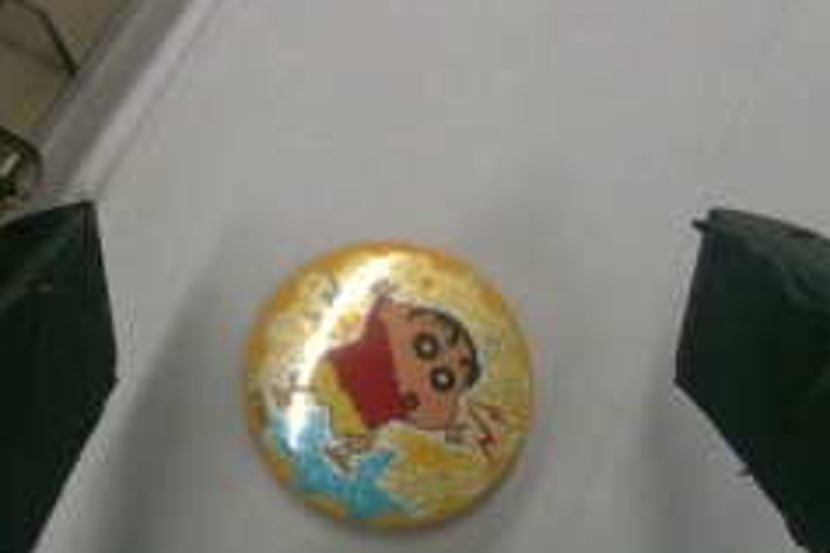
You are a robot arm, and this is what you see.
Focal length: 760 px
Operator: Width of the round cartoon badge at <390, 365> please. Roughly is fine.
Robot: 4 cm
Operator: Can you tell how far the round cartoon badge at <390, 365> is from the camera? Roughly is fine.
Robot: 11 cm
